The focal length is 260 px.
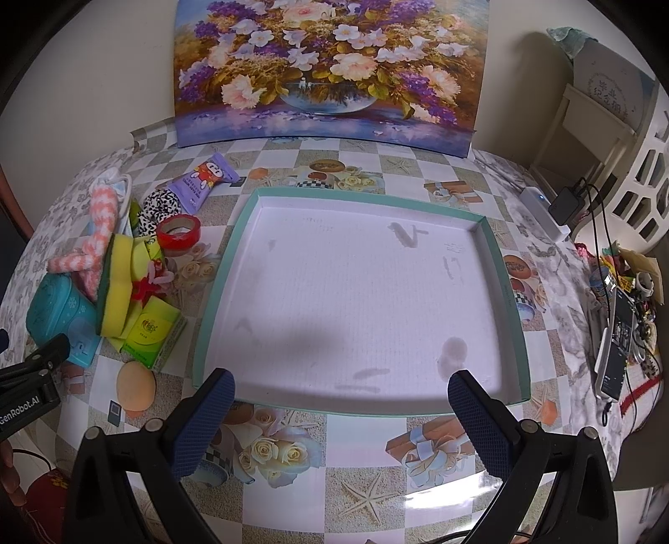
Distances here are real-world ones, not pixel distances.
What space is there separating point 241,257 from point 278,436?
18.0 centimetres

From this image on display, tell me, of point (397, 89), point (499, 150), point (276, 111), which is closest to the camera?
point (397, 89)

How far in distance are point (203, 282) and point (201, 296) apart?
0.017m

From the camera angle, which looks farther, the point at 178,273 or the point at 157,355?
the point at 178,273

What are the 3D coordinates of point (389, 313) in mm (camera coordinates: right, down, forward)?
(48, 17, 238)

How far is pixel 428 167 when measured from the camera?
375 mm

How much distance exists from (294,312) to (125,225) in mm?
221

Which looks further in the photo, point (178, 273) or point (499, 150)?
point (499, 150)

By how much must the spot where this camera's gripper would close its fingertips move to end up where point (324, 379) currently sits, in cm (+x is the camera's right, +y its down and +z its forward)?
(-1.3, 3.3, 7.6)

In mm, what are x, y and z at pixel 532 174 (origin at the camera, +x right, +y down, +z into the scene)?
(476, -297, 449)

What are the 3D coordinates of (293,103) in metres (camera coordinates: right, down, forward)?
(-0.081, -0.337, 0.358)

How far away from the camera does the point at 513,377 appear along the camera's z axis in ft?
0.667

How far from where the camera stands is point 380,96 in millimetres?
347

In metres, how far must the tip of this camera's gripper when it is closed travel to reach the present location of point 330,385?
0.083

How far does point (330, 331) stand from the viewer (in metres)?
0.226

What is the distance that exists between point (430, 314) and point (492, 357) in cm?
8.0

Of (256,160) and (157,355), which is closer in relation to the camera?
(157,355)

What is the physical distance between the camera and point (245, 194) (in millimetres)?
316

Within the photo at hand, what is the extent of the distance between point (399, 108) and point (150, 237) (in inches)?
17.33

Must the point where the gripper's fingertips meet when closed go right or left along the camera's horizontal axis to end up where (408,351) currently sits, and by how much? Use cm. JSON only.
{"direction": "right", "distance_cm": 6.1}

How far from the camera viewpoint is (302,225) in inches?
11.23

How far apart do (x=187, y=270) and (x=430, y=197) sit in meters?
0.331

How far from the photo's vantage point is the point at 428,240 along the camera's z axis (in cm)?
28.8

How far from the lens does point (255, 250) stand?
0.264m

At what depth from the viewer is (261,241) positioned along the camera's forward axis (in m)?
0.270

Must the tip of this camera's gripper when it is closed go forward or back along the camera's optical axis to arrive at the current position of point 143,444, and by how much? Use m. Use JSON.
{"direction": "back", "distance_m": 0.079}

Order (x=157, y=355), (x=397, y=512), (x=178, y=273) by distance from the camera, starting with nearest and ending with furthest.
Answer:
(x=397, y=512) < (x=157, y=355) < (x=178, y=273)
